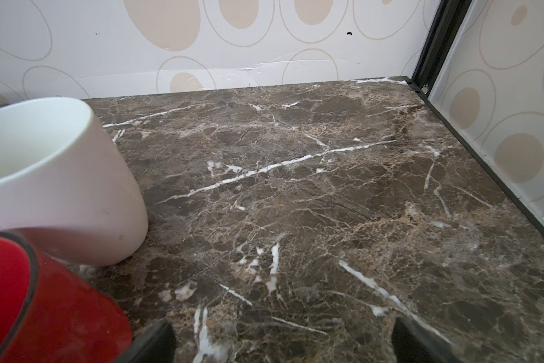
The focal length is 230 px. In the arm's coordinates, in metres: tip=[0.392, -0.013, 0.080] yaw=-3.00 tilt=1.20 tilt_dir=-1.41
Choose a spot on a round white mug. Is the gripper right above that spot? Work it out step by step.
Round white mug: at (48, 183)
Spot straight below the gripper: (287, 362)
Gap right in the picture ≈ -0.122 m
Gap up in the picture ≈ 0.058 m
Picture right, in the arm's axes = (cos(yaw), sin(yaw)) = (cos(-3.00), sin(-3.00)) = (-0.990, -0.141)
Picture up, in the arm's axes = (-sin(yaw), cos(yaw)) = (0.141, -0.990)
Move = gap right · picture right + gap up · picture up = -0.122 · (-0.990, -0.141) + 0.058 · (0.141, -0.990) = (0.129, -0.040) m
Target = tip + move = (0.392, -0.013) + (0.129, -0.040) = (0.521, -0.053) m
Length of the move = √(0.129² + (-0.040)²) = 0.135 m
Lined up (within 0.02 m)? 0.135 ≥ 0.02, so no
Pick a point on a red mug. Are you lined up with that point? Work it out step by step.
Red mug: at (44, 330)
Spot straight below the gripper: (287, 362)
Gap right in the picture ≈ -0.099 m
Gap up in the picture ≈ -0.002 m
Picture right, in the arm's axes = (cos(yaw), sin(yaw)) = (cos(-3.00), sin(-3.00)) = (-0.990, -0.141)
Picture up, in the arm's axes = (-sin(yaw), cos(yaw)) = (0.141, -0.990)
Move = gap right · picture right + gap up · picture up = -0.099 · (-0.990, -0.141) + (-0.002) · (0.141, -0.990) = (0.098, 0.016) m
Target = tip + move = (0.392, -0.013) + (0.098, 0.016) = (0.490, 0.003) m
Length of the move = √(0.098² + 0.016²) = 0.099 m
Lined up (within 0.02 m)? 0.099 ≥ 0.02, so no
